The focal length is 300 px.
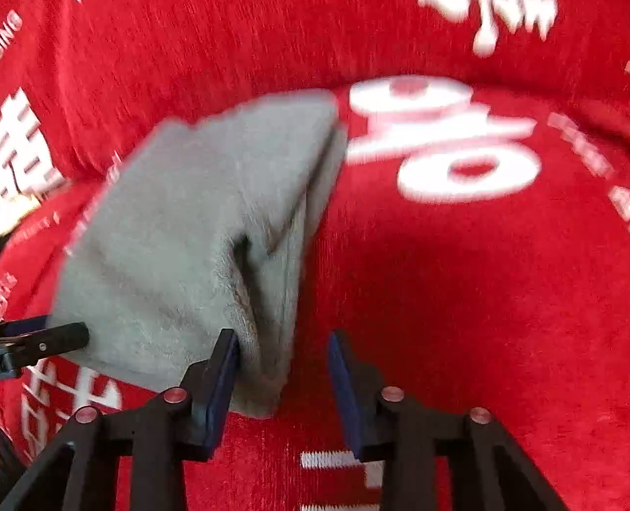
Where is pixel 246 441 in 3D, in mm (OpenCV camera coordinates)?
(-32, 92, 126)

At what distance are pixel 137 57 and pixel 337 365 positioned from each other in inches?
15.27

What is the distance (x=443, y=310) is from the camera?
0.141 metres

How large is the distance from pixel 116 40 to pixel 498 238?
1.446ft

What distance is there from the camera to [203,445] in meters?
0.058

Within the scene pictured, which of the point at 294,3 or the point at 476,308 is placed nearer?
the point at 476,308

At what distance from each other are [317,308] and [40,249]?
53.2 cm

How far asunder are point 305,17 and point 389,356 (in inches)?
11.74

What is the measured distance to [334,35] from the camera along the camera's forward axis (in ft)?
0.803

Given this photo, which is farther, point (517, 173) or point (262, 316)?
point (517, 173)

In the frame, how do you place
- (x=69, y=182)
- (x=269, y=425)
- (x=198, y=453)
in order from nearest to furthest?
(x=198, y=453), (x=269, y=425), (x=69, y=182)

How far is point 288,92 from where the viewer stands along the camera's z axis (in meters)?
0.311

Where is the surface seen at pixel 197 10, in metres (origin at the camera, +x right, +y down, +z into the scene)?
(-0.114, -0.261, 0.224)

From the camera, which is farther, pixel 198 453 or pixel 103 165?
pixel 103 165

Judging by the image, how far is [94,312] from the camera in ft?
0.544

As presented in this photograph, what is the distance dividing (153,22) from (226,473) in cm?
41.5

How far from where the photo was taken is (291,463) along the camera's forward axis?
0.116m

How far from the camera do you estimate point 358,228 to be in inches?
7.34

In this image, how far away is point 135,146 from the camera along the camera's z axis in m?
0.381

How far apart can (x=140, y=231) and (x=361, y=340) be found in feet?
0.568

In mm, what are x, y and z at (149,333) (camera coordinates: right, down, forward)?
(-95, 45, 152)

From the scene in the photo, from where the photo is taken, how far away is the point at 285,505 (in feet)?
0.341

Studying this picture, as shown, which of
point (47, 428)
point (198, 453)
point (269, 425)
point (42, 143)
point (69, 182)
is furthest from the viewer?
point (69, 182)
